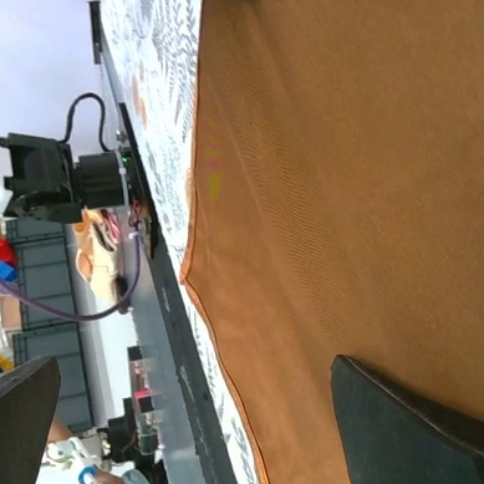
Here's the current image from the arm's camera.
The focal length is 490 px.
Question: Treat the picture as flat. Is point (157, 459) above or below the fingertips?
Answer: below

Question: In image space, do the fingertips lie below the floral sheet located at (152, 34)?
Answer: yes

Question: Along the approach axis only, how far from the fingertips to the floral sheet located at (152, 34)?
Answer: 30.1 cm

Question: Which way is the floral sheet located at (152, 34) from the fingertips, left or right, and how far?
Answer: left 3.4 cm

